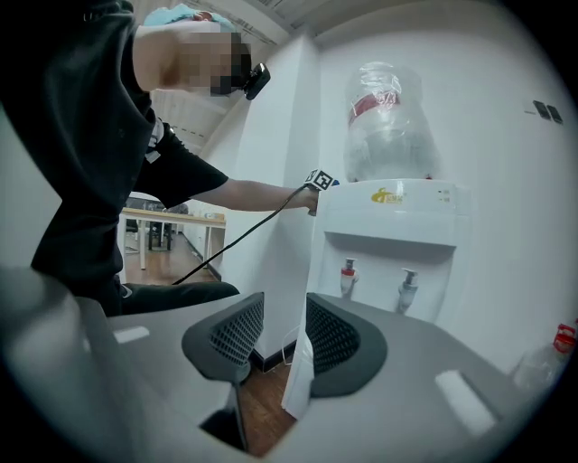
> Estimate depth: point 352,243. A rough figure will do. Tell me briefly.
11 in or so.
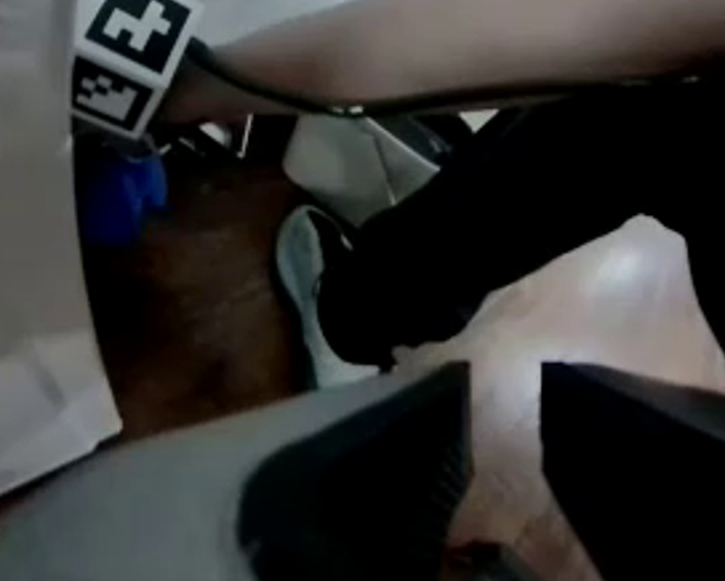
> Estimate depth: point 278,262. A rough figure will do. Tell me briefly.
20 in or so.
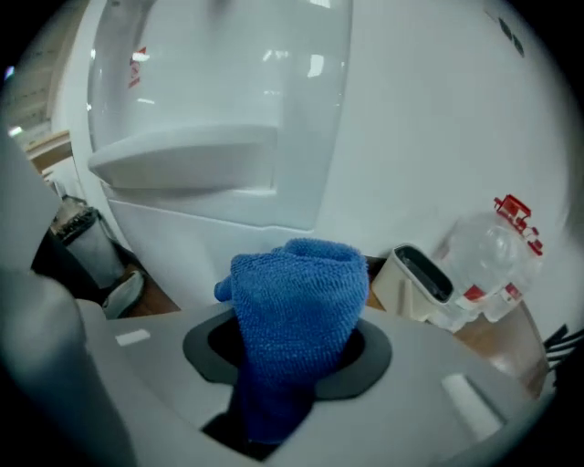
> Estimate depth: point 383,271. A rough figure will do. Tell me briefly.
16 in or so.
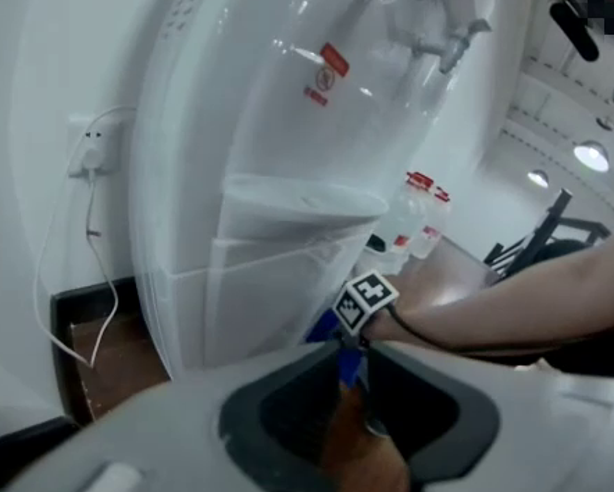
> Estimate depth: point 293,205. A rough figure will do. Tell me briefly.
6 in or so.
